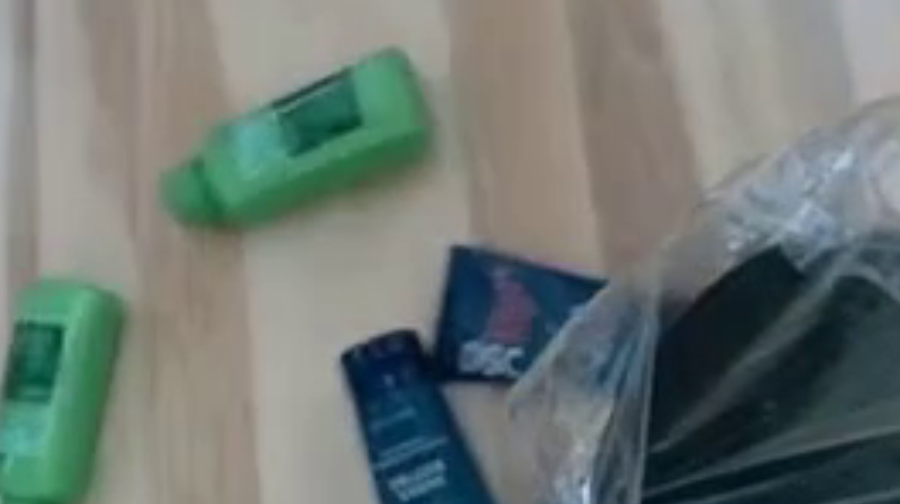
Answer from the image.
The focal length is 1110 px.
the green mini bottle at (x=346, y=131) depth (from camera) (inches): 15
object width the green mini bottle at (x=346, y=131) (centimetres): 4
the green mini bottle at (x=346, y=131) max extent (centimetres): 10
